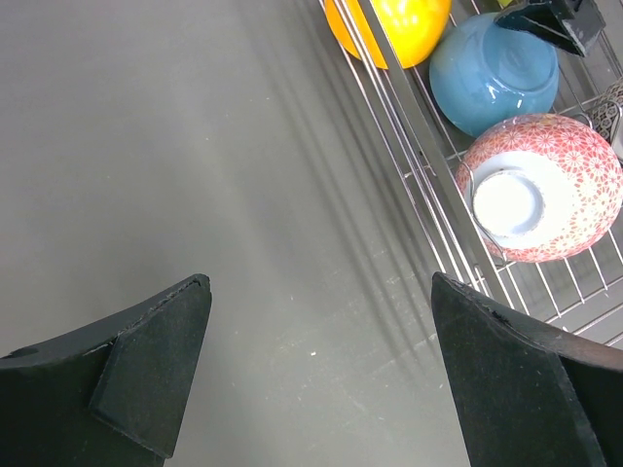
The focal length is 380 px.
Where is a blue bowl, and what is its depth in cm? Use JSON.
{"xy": [494, 73], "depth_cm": 29.7}
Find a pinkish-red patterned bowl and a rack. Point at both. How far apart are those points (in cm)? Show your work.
Pinkish-red patterned bowl: at (541, 190), depth ≈ 24.3 cm
Rack: at (574, 294), depth ≈ 37.2 cm
Offset across the image ≈ 14.1 cm
Depth offset = 37.2 − 24.3 = 12.9 cm
Total distance = √(offset across the image² + depth offset²) = √(14.1² + 12.9²) = 19.1 cm
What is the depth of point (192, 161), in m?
0.313
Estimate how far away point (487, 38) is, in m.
0.296
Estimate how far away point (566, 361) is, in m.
0.067
